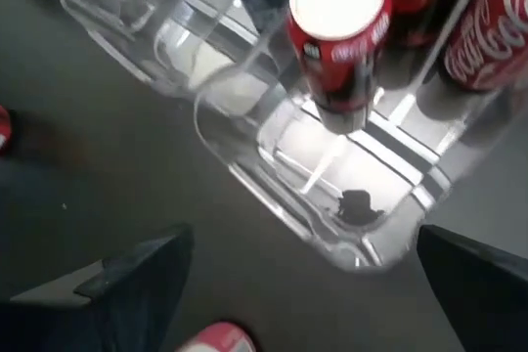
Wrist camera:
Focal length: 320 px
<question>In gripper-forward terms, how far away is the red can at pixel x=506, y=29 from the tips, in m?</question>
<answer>Around 0.106 metres to go.</answer>
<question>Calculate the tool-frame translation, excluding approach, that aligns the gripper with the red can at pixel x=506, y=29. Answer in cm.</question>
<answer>Go 12.5 centimetres to the right and 7.3 centimetres up.</answer>
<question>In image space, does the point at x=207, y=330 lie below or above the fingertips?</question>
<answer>The point at x=207, y=330 appears below the fingertips in the frame.</answer>
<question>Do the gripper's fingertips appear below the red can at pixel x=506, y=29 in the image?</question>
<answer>Yes.</answer>
